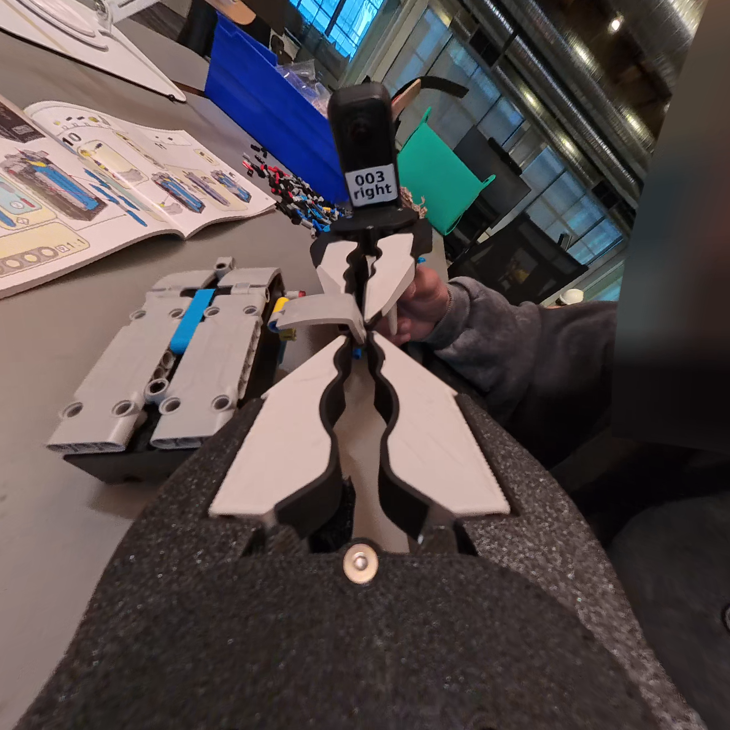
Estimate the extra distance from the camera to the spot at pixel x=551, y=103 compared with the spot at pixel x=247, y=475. 456 cm
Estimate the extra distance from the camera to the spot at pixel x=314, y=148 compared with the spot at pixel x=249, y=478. 44 cm
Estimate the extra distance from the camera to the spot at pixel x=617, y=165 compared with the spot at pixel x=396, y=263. 438 cm
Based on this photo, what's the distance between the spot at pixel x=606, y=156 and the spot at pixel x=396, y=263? 642 cm
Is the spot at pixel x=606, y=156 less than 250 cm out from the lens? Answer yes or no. no
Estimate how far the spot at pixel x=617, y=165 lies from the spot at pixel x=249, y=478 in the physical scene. 661 cm
